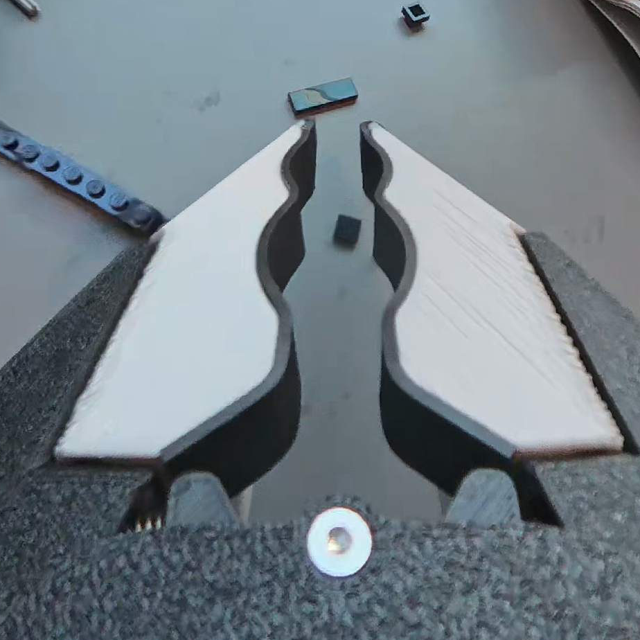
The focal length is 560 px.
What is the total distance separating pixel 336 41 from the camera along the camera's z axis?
0.622ft

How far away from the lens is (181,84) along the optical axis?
0.588 ft

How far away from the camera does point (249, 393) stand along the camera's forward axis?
74 mm

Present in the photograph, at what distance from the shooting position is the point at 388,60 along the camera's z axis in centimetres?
19.1

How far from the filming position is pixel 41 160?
0.162 metres

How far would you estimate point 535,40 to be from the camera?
7.91 inches

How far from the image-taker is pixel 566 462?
0.222ft
